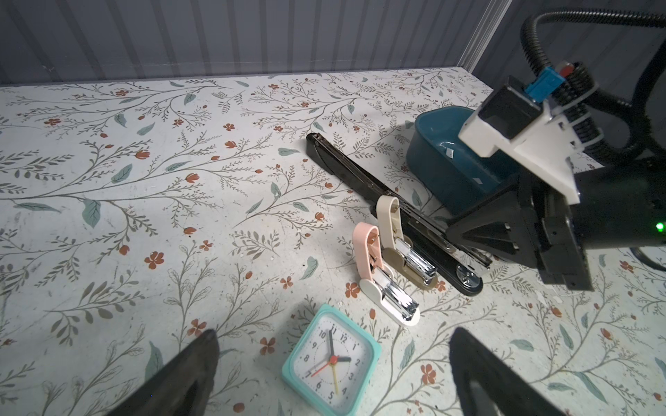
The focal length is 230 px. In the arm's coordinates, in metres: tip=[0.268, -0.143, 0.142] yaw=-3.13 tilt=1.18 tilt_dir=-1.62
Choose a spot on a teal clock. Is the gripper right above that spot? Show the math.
Teal clock: at (331, 361)
Spot straight below the gripper: (309, 380)
Error right in the picture ≈ 0.017 m
Error up in the picture ≈ 0.011 m
Picture right, in the arm's axes = (cos(yaw), sin(yaw)) = (cos(-3.13), sin(-3.13)) = (-1.000, -0.012)
Picture up, in the arm's axes = (-sin(yaw), cos(yaw)) = (0.012, -1.000)
Move = error right × picture right + error up × picture up = 0.017 × (-1.000, -0.012) + 0.011 × (0.012, -1.000) = (-0.017, -0.011) m
Goal = tip + move = (0.268, -0.143) + (-0.017, -0.011) = (0.251, -0.154) m
Length of the move = √((-0.017)² + (-0.011)²) = 0.02025 m
Lined up (within 0.02 m)? 0.02025 ≥ 0.02, so no
